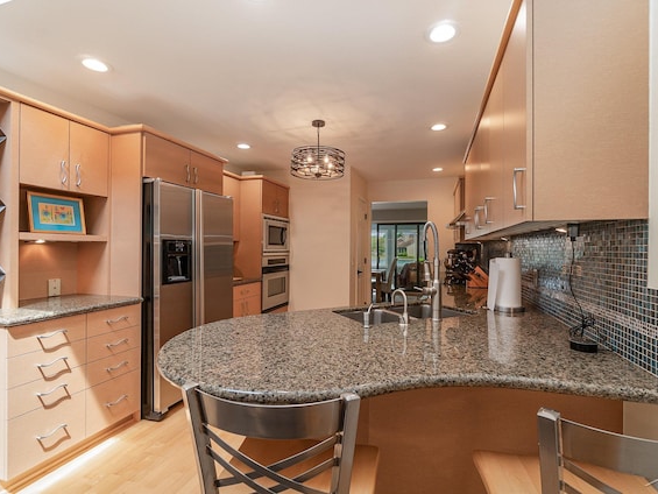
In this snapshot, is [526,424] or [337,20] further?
[337,20]

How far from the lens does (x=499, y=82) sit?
1.50m

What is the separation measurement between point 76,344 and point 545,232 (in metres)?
2.90

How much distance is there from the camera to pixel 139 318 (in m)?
2.55

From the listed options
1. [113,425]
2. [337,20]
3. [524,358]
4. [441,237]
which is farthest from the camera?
[441,237]

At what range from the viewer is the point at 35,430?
189 cm

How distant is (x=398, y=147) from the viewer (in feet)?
12.7

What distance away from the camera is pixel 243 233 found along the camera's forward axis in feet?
14.2

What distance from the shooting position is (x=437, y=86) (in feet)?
7.93

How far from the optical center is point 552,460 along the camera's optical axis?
625 mm

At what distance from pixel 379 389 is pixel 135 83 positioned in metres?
2.67

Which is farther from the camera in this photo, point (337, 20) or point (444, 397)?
point (337, 20)

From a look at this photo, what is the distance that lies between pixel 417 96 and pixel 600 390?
2.30 metres

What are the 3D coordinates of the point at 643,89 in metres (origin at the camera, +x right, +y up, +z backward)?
(0.94, 0.47, -0.97)

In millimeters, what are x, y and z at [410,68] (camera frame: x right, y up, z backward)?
(539, 1176, -2180)

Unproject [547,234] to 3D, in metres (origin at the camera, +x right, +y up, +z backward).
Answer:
(1.26, 0.07, -1.87)

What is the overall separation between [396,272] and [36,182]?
6.39 m

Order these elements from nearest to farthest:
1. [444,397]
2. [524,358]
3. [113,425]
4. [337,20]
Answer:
[524,358] → [444,397] → [337,20] → [113,425]

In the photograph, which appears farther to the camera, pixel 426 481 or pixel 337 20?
pixel 337 20

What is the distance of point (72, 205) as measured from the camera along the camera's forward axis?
2544 mm

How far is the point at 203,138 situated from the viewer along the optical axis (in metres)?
3.63

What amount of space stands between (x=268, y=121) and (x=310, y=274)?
239 centimetres

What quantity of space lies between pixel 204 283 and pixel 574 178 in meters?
2.71
